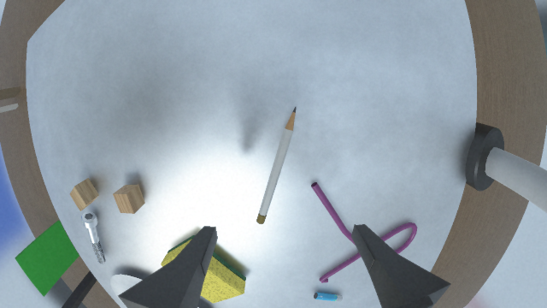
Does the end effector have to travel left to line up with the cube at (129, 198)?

yes

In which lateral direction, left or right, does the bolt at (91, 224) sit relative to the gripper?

left

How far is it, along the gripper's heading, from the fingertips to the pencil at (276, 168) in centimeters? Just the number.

5.2

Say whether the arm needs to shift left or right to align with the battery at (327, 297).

right

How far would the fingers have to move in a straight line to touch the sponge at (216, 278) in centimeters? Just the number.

12.3

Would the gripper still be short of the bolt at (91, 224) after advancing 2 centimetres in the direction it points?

yes

